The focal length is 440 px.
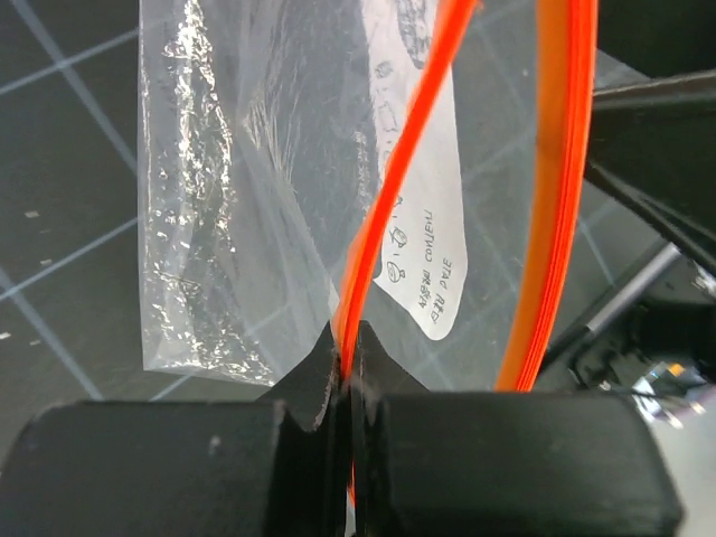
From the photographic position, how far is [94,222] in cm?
28.9

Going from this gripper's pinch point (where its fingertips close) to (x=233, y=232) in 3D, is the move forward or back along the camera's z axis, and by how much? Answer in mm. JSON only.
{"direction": "forward", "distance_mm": 171}

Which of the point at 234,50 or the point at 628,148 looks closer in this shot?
the point at 628,148

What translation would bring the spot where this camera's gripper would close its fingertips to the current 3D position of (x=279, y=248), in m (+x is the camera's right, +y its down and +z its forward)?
(-0.056, -0.035, 0.180)

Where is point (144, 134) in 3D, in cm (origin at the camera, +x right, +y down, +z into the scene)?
(-14.8, -9.4, 30.0)

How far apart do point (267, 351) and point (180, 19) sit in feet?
0.805

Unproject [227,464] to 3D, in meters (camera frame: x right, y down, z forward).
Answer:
(-0.009, 0.014, 0.031)

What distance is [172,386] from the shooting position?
0.304 metres

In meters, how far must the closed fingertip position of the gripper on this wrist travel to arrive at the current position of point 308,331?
0.190

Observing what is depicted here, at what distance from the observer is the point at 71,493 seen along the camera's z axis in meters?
0.030

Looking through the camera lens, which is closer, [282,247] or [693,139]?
[693,139]

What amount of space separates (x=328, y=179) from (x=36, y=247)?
7.80 inches

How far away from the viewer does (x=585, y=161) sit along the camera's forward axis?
0.324 feet

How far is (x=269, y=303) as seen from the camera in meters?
0.327

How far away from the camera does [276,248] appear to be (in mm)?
329

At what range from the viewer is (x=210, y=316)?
31.4cm

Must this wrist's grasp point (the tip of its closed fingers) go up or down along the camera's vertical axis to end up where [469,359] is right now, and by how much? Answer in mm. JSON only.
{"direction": "down", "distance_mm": 60}

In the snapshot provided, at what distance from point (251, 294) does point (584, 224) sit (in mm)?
331

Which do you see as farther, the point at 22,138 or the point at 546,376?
the point at 546,376

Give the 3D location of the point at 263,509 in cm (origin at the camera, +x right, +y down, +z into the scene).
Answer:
(-0.7, 1.7, 3.2)

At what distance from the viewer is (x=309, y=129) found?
1.069ft

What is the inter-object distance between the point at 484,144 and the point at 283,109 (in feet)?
0.610

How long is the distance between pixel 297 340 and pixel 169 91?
20.0 cm

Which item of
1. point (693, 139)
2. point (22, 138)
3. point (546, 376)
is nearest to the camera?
point (693, 139)

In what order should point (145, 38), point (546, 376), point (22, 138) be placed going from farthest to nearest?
point (546, 376) > point (145, 38) > point (22, 138)

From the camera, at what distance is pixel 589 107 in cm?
9.0
